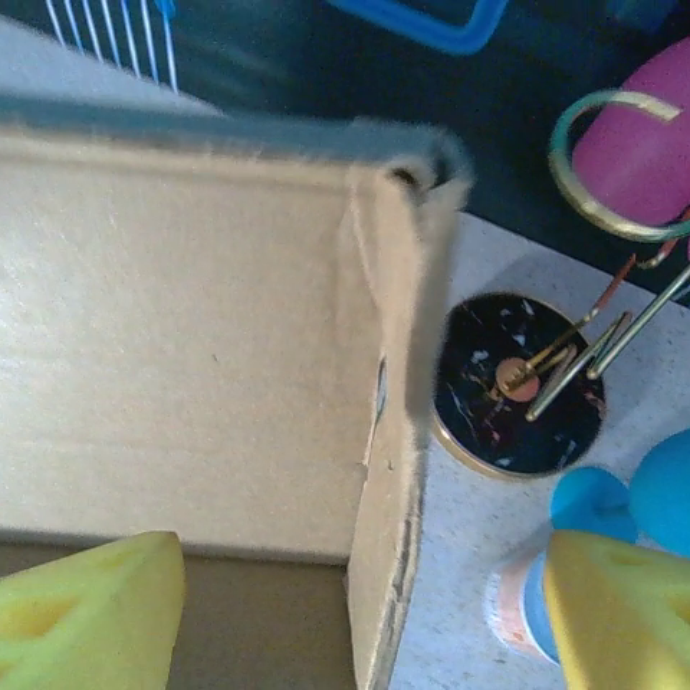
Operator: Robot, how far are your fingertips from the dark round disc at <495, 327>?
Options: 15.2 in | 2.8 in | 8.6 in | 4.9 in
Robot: 15.2 in
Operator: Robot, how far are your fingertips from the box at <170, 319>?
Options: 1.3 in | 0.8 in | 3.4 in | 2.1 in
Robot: 3.4 in
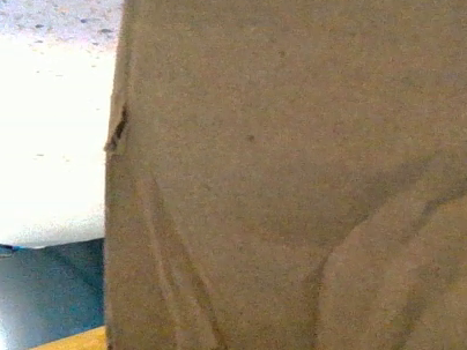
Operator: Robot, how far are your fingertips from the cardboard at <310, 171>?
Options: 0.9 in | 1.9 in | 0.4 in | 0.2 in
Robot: 1.9 in
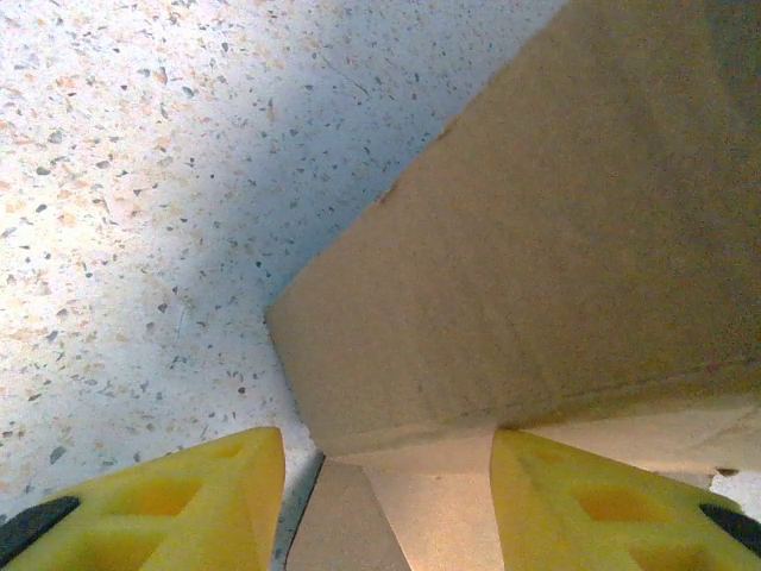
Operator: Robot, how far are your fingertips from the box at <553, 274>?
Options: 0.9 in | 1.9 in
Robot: 1.9 in
